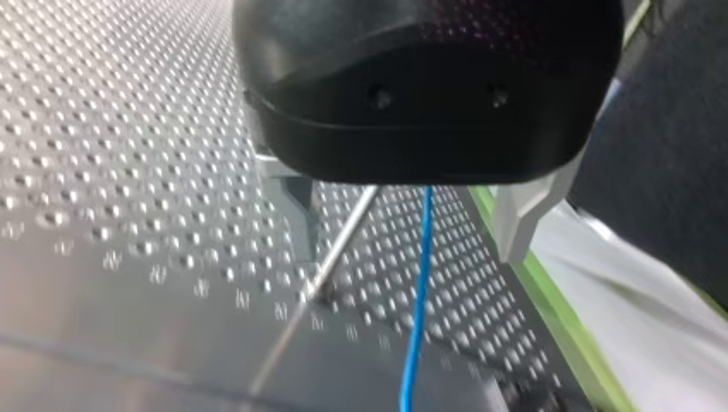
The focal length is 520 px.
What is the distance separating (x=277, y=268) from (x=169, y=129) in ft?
0.463

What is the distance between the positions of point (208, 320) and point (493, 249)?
0.301 meters

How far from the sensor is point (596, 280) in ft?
1.791

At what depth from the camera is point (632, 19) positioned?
4.096ft

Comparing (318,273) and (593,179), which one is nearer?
(318,273)

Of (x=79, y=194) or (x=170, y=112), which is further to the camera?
(x=170, y=112)

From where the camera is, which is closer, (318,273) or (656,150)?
(318,273)

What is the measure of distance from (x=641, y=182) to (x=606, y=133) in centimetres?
10.2

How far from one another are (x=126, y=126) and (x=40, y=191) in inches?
3.76

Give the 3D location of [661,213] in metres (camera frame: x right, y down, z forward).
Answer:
(0.446, -0.013, 0.801)

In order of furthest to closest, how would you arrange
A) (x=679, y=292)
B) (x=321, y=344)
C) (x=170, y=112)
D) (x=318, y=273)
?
(x=679, y=292), (x=170, y=112), (x=318, y=273), (x=321, y=344)

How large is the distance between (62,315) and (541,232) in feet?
1.679

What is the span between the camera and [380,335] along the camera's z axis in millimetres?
284

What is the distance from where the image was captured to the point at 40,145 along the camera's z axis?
0.273 m

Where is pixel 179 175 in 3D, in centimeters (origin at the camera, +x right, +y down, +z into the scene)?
(-11.4, -2.8, 31.4)

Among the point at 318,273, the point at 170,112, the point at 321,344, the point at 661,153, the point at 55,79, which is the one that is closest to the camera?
the point at 321,344

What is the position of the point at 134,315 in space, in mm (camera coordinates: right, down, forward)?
(-96, 38, 215)

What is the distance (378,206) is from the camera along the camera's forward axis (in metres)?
0.420

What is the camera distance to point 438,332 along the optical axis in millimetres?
316

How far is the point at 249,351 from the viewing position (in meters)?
0.230

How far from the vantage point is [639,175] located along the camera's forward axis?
824 mm

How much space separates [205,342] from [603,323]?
36.4cm

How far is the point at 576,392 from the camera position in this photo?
1.114 ft
